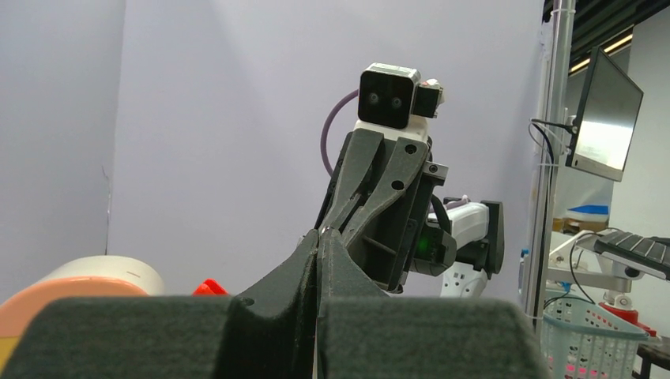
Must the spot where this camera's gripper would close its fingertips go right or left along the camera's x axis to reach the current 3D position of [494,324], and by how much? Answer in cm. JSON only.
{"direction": "right", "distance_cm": 2.2}

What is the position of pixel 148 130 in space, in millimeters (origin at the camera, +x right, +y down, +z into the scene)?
(-480, -160, 860)

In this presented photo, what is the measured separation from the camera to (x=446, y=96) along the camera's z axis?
0.78 m

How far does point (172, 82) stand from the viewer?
85.0cm

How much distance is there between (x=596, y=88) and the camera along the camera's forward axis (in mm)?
605

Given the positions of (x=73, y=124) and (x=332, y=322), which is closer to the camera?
(x=332, y=322)

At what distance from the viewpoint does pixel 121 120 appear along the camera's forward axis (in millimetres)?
867

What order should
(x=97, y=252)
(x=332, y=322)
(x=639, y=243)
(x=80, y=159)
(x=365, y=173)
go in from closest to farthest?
(x=332, y=322), (x=365, y=173), (x=639, y=243), (x=80, y=159), (x=97, y=252)

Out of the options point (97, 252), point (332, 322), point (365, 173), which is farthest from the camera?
point (97, 252)

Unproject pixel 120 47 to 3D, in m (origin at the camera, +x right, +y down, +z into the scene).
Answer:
(-0.551, -0.370, 0.858)

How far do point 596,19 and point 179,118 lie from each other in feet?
12.93

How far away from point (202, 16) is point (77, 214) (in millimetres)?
556

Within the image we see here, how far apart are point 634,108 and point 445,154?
0.42 meters

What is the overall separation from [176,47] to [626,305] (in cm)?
160.5

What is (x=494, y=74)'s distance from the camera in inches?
30.41

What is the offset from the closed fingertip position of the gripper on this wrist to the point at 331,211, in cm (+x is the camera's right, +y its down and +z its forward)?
(0.3, -0.9, 4.6)

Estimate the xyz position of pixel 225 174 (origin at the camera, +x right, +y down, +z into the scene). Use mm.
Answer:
(-277, -47, 844)

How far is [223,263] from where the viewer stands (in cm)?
84.9

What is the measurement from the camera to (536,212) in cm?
74.3

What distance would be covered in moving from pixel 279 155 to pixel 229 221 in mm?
204

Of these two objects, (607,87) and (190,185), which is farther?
(190,185)

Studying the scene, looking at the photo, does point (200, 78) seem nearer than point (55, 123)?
No

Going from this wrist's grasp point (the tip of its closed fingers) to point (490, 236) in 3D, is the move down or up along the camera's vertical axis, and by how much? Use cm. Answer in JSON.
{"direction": "down", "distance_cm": 4.9}

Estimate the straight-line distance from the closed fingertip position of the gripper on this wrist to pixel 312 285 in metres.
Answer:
0.06

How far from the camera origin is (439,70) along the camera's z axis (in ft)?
2.57

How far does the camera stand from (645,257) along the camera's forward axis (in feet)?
1.78

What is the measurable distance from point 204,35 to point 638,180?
369.2 centimetres
